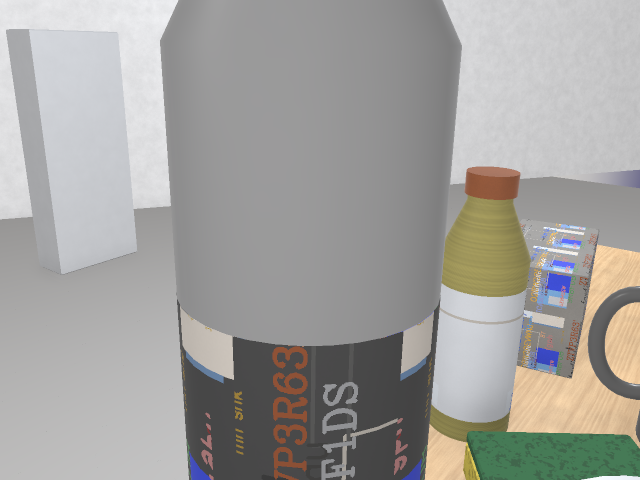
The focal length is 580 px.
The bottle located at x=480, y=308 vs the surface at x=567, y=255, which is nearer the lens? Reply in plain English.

Pretty sure it's the bottle located at x=480, y=308.

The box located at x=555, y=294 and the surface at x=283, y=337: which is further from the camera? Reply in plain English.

The more distant is the box located at x=555, y=294.

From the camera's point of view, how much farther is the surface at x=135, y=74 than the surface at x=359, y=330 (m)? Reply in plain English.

3.146 meters behind.

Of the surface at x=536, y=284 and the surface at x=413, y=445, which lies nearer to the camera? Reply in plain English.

Closer: the surface at x=413, y=445

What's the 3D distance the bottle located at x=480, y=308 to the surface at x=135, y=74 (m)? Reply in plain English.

Straight line: 3.327 meters.

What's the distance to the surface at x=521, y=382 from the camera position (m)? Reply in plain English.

Depth: 0.429 meters.

